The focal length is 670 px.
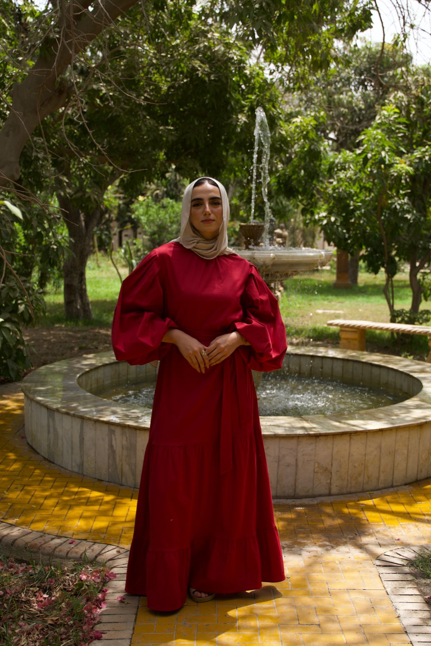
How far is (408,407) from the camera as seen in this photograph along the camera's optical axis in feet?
15.4

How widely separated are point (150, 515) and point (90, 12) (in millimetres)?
4339

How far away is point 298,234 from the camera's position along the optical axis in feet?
78.2

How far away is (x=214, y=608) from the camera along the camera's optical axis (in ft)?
9.23

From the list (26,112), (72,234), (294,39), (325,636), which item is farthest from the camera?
(72,234)

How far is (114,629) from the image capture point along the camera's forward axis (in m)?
2.63

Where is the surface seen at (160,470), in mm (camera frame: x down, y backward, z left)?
(599, -2731, 223)

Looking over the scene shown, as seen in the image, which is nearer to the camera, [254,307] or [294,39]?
[254,307]

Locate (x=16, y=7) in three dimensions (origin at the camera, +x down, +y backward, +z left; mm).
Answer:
(-3743, -8014, 2357)

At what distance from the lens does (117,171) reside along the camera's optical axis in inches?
348

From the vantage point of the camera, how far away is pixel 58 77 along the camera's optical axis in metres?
5.53

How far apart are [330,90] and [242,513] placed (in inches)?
690

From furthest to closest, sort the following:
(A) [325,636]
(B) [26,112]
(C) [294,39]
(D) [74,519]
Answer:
(C) [294,39] > (B) [26,112] > (D) [74,519] > (A) [325,636]

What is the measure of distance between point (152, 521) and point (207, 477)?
29 cm

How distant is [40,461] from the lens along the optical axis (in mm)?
4645

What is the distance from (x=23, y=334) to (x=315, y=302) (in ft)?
22.8

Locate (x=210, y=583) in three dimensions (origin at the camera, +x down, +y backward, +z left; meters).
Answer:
(1.09, -2.82, 0.02)

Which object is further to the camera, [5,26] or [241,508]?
[5,26]

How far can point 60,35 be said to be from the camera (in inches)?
210

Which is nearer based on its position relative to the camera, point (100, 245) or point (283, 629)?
point (283, 629)

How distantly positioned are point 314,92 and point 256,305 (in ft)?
47.2

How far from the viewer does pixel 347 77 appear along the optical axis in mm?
19102

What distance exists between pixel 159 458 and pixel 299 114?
421 inches
